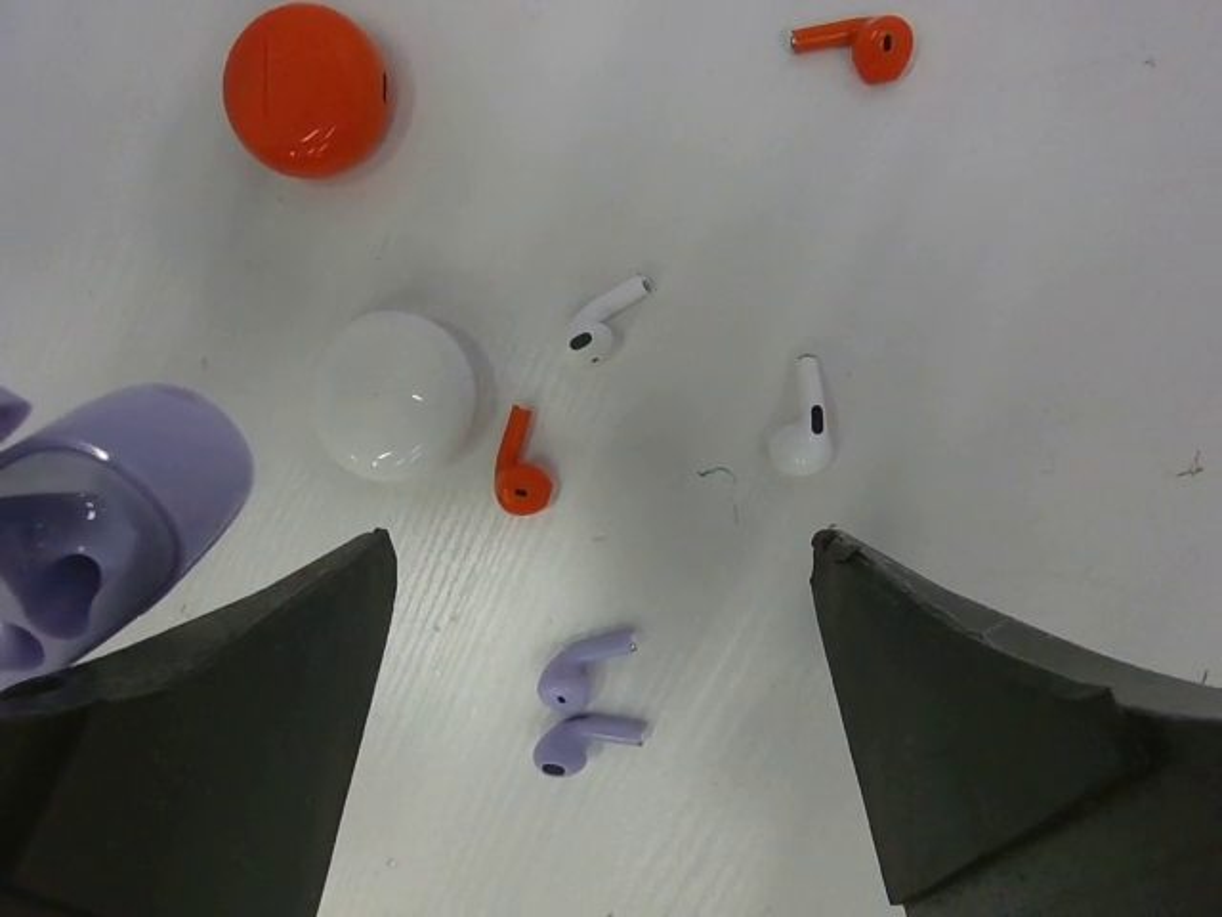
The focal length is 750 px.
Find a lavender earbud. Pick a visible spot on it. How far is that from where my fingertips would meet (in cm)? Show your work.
Where the fingertips would meet: pixel (601, 545), depth ≈ 14.9 cm
Lavender earbud: pixel (562, 753), depth ≈ 21.0 cm
Forward = object depth - fingertip depth = 21.0 - 14.9 = 6.1 cm
Right of the fingertips ≈ -1.2 cm
Down from the fingertips ≈ 6.6 cm
Distance = √(forward² + right² + down²) = √(6.1² + (-1.2)² + 6.6²) = 9.1 cm
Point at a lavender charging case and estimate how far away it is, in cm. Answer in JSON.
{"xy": [90, 543], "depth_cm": 12.2}
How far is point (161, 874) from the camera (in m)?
0.074
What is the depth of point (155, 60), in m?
0.239
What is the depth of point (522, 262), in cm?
22.2
